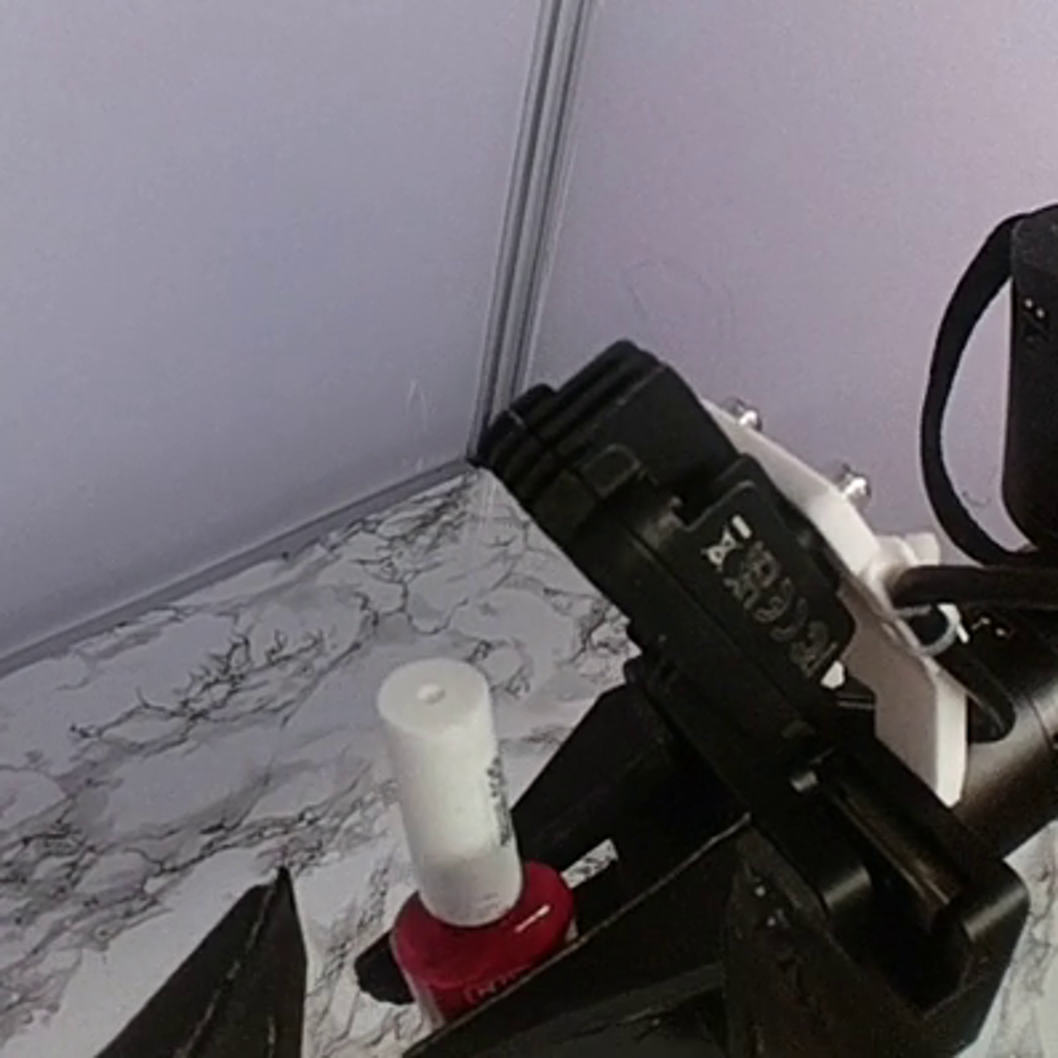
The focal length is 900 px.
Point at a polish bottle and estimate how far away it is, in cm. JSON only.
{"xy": [483, 920], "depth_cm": 12.9}
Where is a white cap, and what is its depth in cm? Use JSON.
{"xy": [438, 707], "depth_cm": 11.1}
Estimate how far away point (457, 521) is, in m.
0.793
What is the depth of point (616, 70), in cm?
70.9
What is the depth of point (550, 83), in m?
0.728
